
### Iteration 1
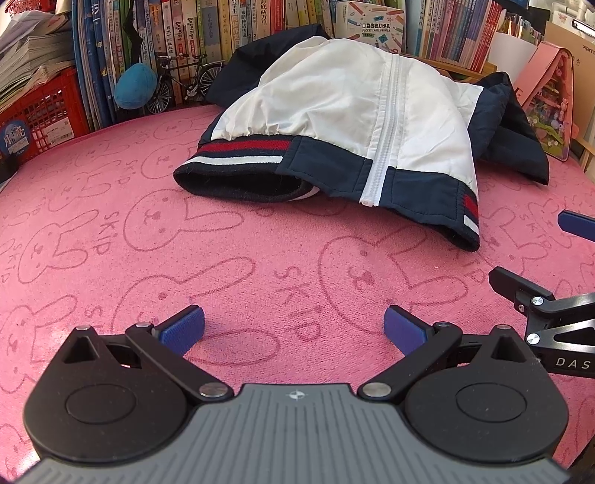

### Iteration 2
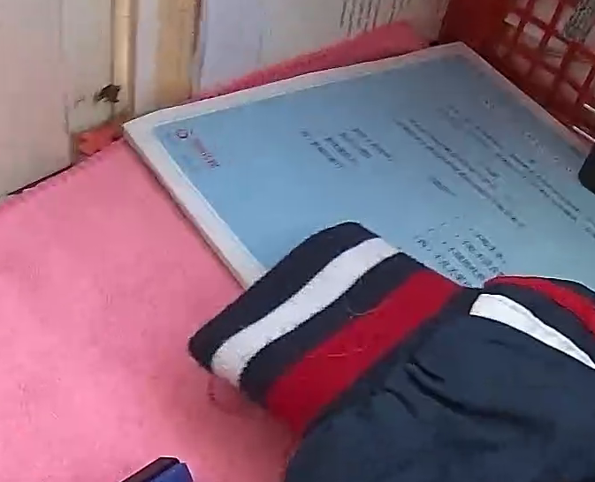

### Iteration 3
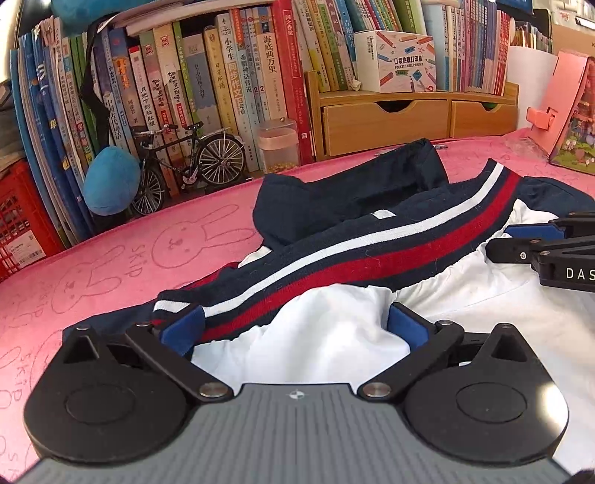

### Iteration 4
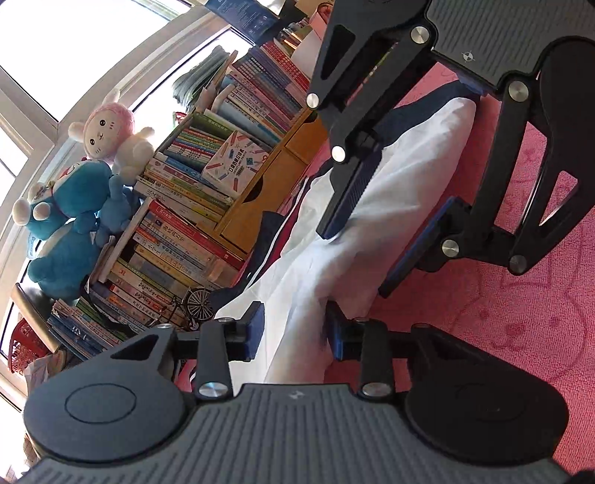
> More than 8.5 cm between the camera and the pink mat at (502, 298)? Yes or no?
yes
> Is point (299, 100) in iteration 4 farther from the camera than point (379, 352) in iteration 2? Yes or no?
yes
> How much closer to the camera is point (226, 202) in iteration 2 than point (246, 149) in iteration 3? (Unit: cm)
13.0
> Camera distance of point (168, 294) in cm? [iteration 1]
16.3
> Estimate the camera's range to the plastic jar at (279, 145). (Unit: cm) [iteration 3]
33.2
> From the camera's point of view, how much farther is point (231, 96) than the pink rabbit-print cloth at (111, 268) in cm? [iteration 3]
8.3
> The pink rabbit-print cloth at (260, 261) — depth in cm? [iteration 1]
18.4
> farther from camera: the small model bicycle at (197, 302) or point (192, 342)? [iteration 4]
small model bicycle at (197, 302)
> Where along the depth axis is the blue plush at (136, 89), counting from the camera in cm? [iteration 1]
33.0
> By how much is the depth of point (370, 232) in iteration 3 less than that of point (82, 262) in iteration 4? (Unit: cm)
26.1
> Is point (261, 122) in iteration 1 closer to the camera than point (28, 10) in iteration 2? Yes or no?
no
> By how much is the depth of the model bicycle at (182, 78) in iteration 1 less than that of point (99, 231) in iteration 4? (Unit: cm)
7.4
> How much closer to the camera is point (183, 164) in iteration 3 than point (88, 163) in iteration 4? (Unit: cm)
12.0
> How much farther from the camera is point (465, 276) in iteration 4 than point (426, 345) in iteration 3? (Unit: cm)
6.8
